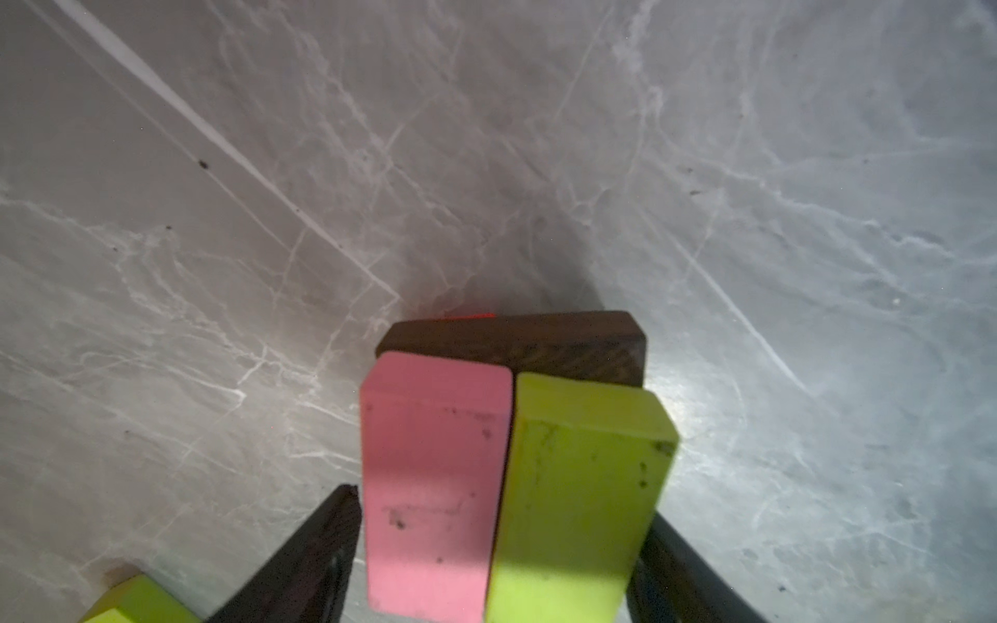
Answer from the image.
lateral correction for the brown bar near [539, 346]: right
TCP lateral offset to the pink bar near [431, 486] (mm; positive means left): 10
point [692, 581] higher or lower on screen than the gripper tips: lower
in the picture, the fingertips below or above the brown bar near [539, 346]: below
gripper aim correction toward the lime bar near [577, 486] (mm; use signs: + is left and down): -18, -29
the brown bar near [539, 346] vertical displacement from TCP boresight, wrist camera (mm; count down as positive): -47
